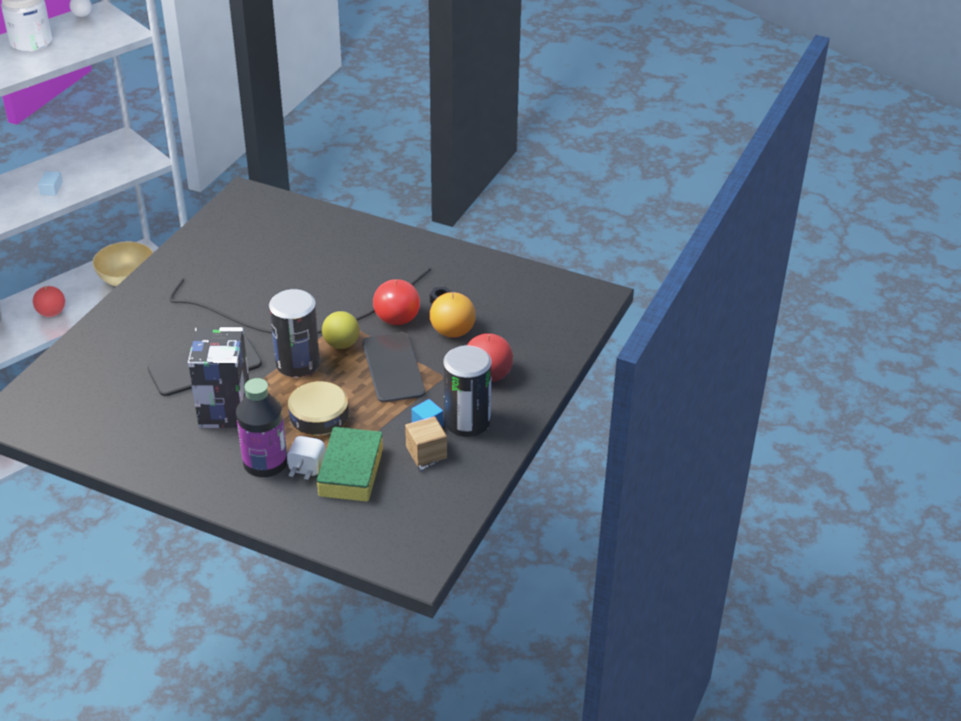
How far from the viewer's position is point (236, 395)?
2005 mm

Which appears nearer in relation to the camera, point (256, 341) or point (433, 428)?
point (433, 428)

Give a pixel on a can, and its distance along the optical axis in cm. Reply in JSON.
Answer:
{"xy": [467, 391], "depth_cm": 197.4}

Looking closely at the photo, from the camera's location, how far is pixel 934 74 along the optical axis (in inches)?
178.14

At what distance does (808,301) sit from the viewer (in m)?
3.749

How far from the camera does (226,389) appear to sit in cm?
199.8

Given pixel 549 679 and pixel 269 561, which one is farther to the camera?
pixel 269 561

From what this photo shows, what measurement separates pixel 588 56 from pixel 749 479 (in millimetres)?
1986

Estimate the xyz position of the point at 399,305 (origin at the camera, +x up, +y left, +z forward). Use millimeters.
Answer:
(84, 124, 2184)

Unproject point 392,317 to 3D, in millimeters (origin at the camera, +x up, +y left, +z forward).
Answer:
(66, 134, 2193)

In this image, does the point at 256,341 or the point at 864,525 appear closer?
the point at 256,341

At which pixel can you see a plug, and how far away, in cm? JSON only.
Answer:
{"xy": [306, 457], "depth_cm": 195.1}

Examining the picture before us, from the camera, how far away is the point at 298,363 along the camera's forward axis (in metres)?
2.106

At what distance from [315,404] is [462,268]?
0.428 meters

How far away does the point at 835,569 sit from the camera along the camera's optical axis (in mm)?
3044

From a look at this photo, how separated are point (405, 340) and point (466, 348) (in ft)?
0.692

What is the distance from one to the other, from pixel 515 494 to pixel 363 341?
1100 millimetres

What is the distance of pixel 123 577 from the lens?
300.6cm

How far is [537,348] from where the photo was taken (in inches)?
86.22
